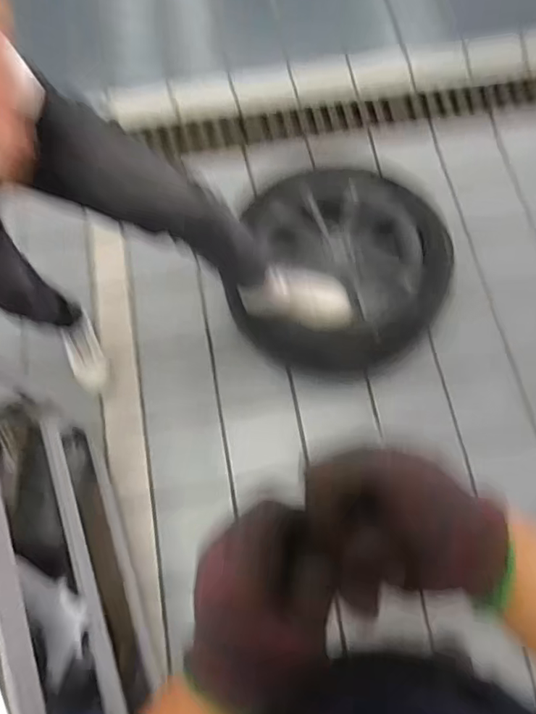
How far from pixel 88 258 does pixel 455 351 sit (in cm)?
110.7

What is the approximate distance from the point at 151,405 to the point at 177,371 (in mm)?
118

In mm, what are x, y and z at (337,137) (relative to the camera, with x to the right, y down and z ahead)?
(224, -713, 1751)

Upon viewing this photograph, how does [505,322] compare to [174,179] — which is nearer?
[174,179]

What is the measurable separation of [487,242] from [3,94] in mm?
1383

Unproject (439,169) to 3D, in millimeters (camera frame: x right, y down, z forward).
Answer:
(544, -594, 1715)

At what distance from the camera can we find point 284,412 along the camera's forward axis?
1.479 m

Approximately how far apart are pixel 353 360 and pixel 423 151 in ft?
2.578

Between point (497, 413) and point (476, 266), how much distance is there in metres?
0.448

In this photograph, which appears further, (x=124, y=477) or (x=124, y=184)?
(x=124, y=477)

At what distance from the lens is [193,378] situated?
1507mm

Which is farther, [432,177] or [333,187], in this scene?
[432,177]

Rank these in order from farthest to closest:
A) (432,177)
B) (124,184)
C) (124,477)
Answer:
(432,177) → (124,477) → (124,184)

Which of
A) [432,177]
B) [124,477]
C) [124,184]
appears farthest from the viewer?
[432,177]

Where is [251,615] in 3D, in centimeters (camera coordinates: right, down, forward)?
(-0.9, 15.0, 31.4)

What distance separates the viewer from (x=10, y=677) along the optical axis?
61.0 cm

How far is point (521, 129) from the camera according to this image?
1.745 m

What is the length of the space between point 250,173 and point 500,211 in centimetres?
78.2

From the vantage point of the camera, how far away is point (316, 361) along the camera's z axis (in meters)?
1.484

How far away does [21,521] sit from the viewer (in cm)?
98.5

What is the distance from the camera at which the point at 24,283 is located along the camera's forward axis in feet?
3.536

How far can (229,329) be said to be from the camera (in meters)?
1.541

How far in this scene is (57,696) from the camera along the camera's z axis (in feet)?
2.682
